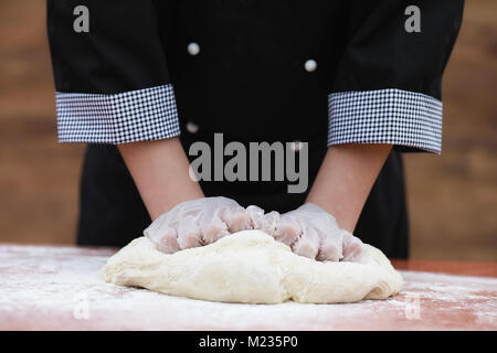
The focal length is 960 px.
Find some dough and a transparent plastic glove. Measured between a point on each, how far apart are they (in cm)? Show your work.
Dough: pixel (250, 273), depth ~ 101.0 cm
Transparent plastic glove: pixel (198, 223), depth ~ 107.8 cm
Offset in the image plane ~ 7.6 cm
Depth offset = 107.8 - 101.0 = 6.8 cm
Total distance = sqrt(offset in the image plane**2 + depth offset**2) = sqrt(7.6**2 + 6.8**2) = 10.2 cm
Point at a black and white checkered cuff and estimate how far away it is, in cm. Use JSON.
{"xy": [117, 116], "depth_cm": 115.8}
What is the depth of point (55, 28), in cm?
119.5
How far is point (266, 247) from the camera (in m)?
1.047
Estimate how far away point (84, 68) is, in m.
1.166
